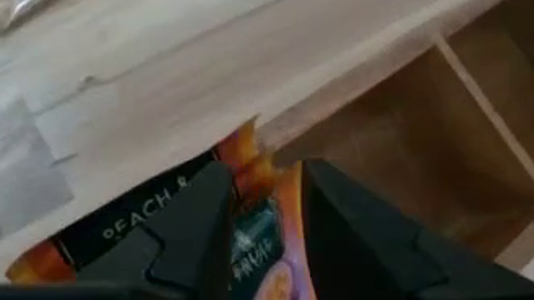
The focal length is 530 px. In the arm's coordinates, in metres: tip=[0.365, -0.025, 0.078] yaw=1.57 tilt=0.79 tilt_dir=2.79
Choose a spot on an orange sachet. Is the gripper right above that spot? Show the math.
Orange sachet: pixel (265, 244)
Going straight down, the gripper lands at: (236, 203)
Offset right in the image ≈ 0.007 m
Offset up in the image ≈ -0.010 m
Image right, in the arm's axes = (cos(yaw), sin(yaw)) = (cos(1.57), sin(1.57)) = (0.001, 1.000)
Image up, in the arm's axes = (-sin(yaw), cos(yaw)) = (-1.000, 0.001)
Move = offset right × image right + offset up × image up = 0.007 × (0.001, 1.000) + (-0.010) × (-1.000, 0.001) = (0.010, 0.007) m
New position = tip + move = (0.365, -0.025) + (0.010, 0.007) = (0.375, -0.018) m
Distance to move = √(0.010² + 0.007²) = 0.012 m
Lined up (within 0.02 m)? 0.012 < 0.02, so yes
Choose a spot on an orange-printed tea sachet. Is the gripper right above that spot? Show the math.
Orange-printed tea sachet: pixel (258, 274)
Going straight down, the gripper lands at: (236, 203)
Offset right in the image ≈ 0.006 m
Offset up in the image ≈ -0.017 m
Image right, in the arm's axes = (cos(yaw), sin(yaw)) = (cos(1.57), sin(1.57)) = (0.001, 1.000)
Image up, in the arm's axes = (-sin(yaw), cos(yaw)) = (-1.000, 0.001)
Move = offset right × image right + offset up × image up = 0.006 × (0.001, 1.000) + (-0.017) × (-1.000, 0.001) = (0.017, 0.006) m
New position = tip + move = (0.365, -0.025) + (0.017, 0.006) = (0.382, -0.019) m
Distance to move = √(0.017² + 0.006²) = 0.018 m
Lined up (within 0.02 m)? 0.018 < 0.02, so yes
